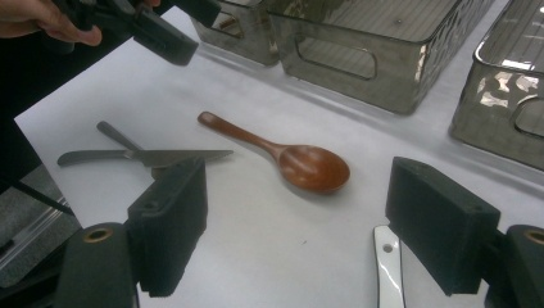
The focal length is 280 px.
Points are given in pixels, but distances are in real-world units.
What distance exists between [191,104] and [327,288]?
250 mm

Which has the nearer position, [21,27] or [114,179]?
[21,27]

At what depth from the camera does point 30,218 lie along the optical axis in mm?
1219

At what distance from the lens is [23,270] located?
42.36 inches

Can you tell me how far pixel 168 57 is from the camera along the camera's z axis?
19.9 cm

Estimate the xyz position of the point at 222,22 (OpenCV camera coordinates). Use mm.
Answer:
(-64, -172, 362)

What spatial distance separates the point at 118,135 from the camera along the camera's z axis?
333mm

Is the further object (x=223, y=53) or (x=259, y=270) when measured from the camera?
(x=223, y=53)

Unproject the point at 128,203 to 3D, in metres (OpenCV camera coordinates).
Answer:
(-0.140, 0.048, 0.273)

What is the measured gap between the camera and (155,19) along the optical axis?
18.5cm

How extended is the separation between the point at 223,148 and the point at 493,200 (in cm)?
22.6

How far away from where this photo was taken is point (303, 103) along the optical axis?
0.292 m

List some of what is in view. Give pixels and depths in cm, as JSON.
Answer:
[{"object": "wooden spoon", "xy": [282, 154], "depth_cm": 24.3}]

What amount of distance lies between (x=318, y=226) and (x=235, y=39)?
24.8 cm

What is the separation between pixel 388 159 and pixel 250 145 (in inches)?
4.97

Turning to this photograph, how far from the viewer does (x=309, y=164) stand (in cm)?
22.6

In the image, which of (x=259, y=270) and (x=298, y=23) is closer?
(x=259, y=270)

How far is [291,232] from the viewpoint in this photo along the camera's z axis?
21.6 centimetres
